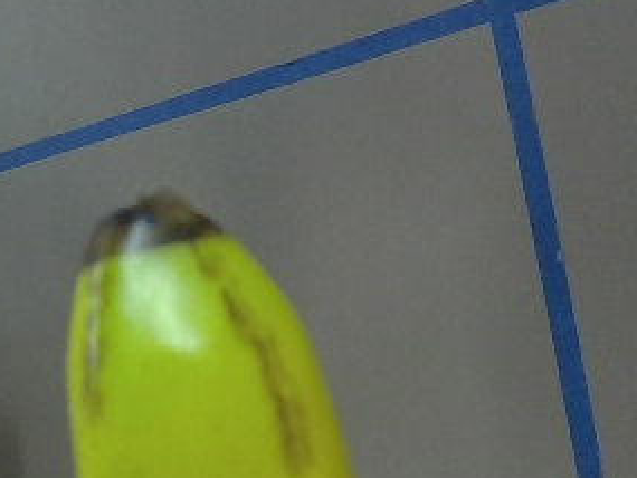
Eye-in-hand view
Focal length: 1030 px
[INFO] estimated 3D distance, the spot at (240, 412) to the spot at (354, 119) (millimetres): 353
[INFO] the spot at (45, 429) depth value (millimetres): 543
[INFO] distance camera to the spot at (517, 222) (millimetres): 431
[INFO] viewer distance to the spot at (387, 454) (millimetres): 459
